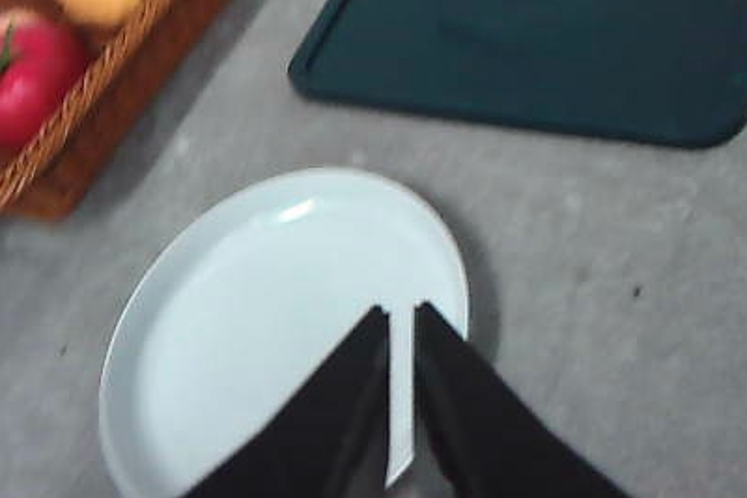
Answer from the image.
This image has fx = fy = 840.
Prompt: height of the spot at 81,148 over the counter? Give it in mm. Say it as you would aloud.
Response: Twenty-nine millimetres.

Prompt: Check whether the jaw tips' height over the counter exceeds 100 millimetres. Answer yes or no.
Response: Yes.

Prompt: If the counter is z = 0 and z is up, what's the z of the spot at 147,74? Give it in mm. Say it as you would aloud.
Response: Twenty-one millimetres.

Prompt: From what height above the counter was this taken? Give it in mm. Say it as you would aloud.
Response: Three hundred forty millimetres.

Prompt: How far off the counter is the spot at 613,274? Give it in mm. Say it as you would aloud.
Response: Zero millimetres.

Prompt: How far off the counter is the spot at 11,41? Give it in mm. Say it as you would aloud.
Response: Eighty millimetres.

